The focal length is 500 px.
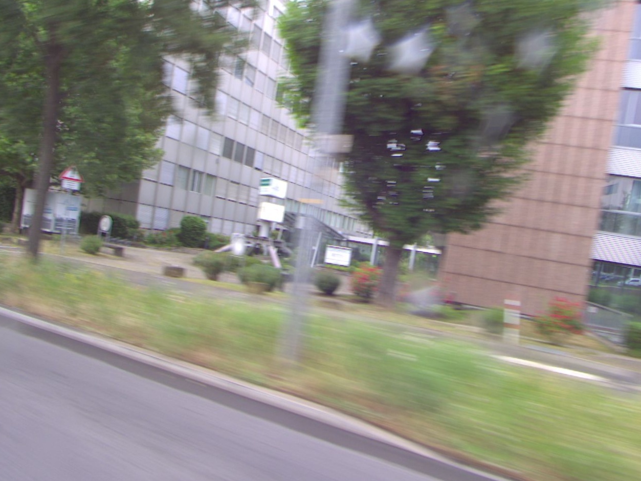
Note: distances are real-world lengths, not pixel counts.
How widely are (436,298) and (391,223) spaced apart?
5.49m

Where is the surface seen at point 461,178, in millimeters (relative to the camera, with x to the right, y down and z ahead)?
(3863, -1631, 13773)

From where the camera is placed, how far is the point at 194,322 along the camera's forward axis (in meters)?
6.34

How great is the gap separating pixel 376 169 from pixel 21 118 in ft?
28.6

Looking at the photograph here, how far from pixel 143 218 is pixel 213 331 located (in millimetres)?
32357

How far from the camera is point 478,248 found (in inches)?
872

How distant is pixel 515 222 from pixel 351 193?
10174 mm

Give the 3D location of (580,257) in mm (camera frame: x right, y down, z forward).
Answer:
(11126, 688, 21173)

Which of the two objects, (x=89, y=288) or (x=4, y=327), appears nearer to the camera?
(x=4, y=327)

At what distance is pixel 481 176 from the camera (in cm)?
1392

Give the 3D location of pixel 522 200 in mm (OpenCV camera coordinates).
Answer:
(8805, -1653, 21817)

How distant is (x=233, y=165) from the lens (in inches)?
1756

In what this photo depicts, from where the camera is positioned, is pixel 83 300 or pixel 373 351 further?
pixel 83 300

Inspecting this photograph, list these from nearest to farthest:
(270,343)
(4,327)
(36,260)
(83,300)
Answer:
1. (270,343)
2. (4,327)
3. (83,300)
4. (36,260)

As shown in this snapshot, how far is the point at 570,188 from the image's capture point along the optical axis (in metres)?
21.4

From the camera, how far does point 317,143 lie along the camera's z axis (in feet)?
19.4

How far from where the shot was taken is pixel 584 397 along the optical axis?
557 centimetres

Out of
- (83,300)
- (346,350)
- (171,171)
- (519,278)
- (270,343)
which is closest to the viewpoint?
(346,350)

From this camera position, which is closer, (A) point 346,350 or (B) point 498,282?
(A) point 346,350

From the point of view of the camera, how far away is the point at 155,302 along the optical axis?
28.1 ft

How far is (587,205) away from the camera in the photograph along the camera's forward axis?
69.6ft

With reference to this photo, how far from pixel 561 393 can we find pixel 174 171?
36.3 metres

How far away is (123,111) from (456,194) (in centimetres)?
891
